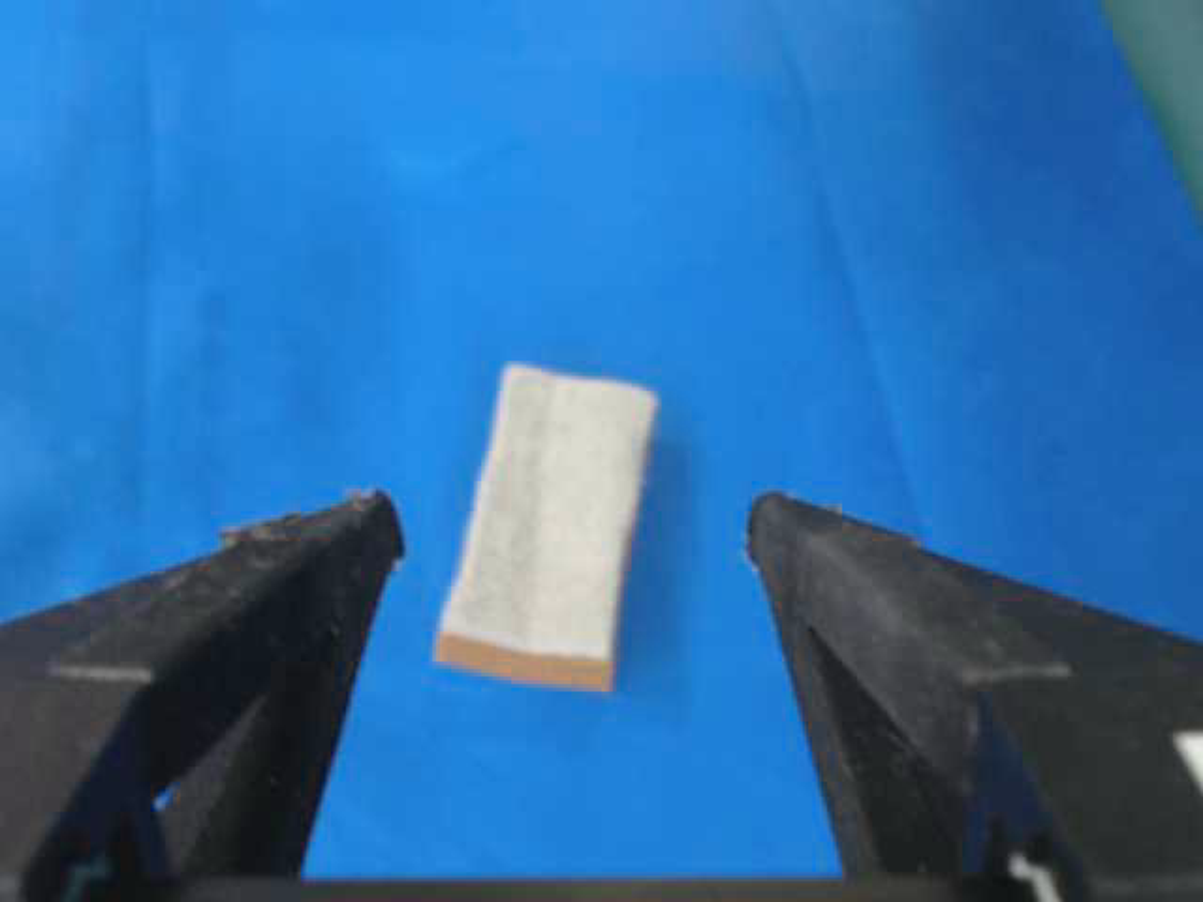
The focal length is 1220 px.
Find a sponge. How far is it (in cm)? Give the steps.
Position in the image: (549, 521)
Edges: (522, 681), (570, 374)
Size in the image = √((570 − 522)² + (681 − 374)²) = 311 px
Actual size ≈ 11.2 cm
Distance = focal length × actual size ÷ size in the image = 1220 × 11.2 ÷ 311 = 43.9 cm
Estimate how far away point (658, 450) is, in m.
0.461
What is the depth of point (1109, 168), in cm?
54.9
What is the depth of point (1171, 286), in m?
0.515
